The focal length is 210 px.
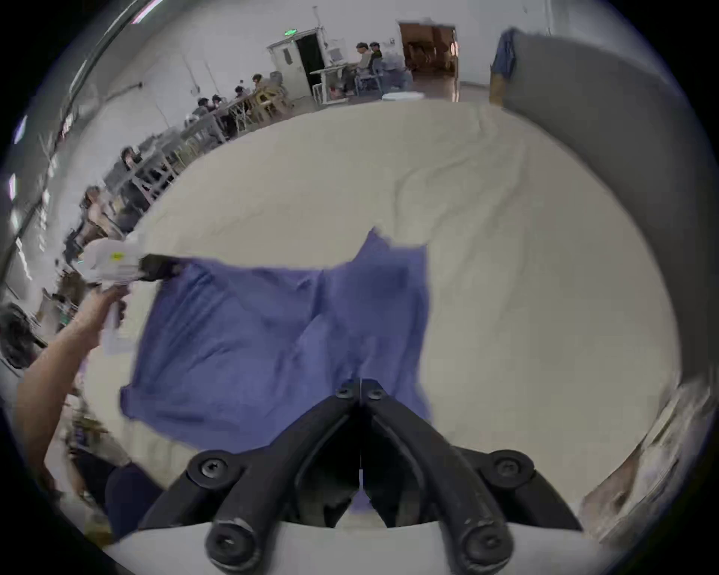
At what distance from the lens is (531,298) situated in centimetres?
22.0

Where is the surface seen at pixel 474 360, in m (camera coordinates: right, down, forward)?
(0.124, 0.078, 0.200)

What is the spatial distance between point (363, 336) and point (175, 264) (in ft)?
1.49

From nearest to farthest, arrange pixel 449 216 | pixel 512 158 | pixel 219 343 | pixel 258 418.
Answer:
1. pixel 258 418
2. pixel 219 343
3. pixel 449 216
4. pixel 512 158

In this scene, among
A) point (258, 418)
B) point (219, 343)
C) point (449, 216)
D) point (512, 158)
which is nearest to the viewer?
point (258, 418)

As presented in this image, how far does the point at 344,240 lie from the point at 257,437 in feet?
0.94

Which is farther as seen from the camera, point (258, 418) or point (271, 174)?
point (271, 174)

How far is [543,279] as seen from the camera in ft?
0.75

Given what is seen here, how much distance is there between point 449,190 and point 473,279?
0.19 metres

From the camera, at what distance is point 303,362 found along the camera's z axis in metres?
0.22

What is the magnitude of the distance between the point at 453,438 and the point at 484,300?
0.529 feet

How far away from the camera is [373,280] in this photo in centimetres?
25.9

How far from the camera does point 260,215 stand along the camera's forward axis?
38.9cm

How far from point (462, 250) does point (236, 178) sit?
65.5cm

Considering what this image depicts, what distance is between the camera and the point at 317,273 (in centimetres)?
28.0

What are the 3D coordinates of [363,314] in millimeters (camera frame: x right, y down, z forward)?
(5, 31, 242)

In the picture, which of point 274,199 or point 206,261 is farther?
point 274,199

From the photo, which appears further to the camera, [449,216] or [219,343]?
[449,216]

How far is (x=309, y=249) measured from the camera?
314mm

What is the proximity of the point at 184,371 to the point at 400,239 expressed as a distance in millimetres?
384

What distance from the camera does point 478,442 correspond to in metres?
0.16

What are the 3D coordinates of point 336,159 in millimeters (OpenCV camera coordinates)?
(-57, -317, 465)

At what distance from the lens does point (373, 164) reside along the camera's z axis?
42.3 centimetres
